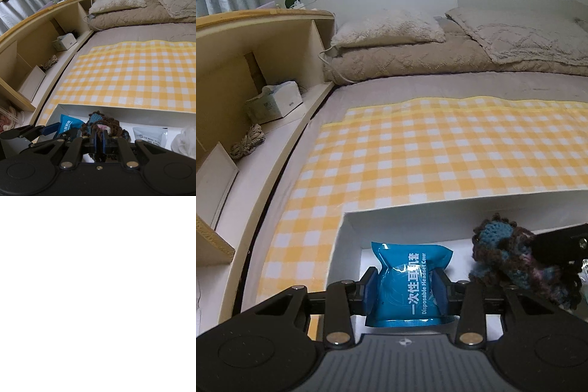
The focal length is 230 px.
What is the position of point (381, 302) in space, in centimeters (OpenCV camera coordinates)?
(-0.8, 6.6, 13.0)

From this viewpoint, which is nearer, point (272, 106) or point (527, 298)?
point (527, 298)

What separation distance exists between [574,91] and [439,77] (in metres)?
0.41

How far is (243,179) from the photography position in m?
0.33

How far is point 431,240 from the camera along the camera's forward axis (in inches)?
7.67

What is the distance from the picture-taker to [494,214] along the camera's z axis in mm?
175

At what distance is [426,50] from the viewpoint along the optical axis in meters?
0.60

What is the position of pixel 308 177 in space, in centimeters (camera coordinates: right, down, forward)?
(-12.0, -2.8, 31.0)

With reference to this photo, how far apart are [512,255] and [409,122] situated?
312 mm

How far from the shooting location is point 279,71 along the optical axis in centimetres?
63.1

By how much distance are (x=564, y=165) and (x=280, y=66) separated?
0.84 metres

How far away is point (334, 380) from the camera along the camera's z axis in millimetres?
39

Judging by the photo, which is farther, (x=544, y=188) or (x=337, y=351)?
(x=544, y=188)

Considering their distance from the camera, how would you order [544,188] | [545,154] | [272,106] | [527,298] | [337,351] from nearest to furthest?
[337,351] → [527,298] → [544,188] → [545,154] → [272,106]

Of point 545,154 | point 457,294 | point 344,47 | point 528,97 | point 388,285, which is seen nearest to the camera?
point 457,294

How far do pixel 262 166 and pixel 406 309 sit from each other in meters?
0.33

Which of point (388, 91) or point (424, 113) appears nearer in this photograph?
point (424, 113)

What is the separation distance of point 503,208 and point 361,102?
443 mm

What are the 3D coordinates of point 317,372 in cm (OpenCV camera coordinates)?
(-2.0, 4.3, 4.1)

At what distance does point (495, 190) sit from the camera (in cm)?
24.1

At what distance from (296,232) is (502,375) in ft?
0.79

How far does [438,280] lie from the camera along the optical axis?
4.69 inches

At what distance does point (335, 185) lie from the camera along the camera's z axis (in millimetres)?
287
